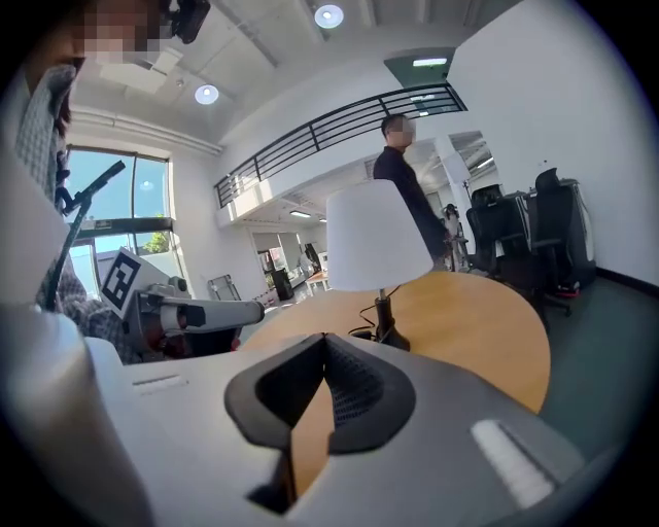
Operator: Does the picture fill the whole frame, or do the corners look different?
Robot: The corners are darkened to black, as in a wide fisheye view.
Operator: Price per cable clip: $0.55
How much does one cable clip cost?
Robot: One cable clip costs $0.55.
Operator: What's the depth to the spot at [232, 229]?
Robot: Looks like 3.84 m.
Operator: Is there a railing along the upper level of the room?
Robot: Yes, there is.
Operator: Which is at less depth: the spot at [330, 296] or the lamp @ [377, 236]?
Robot: It's the lamp @ [377, 236].
Operator: What is the depth value of the spot at [306, 145]?
Robot: 2.70 m, roughly.
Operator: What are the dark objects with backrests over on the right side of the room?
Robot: They are black office chairs.
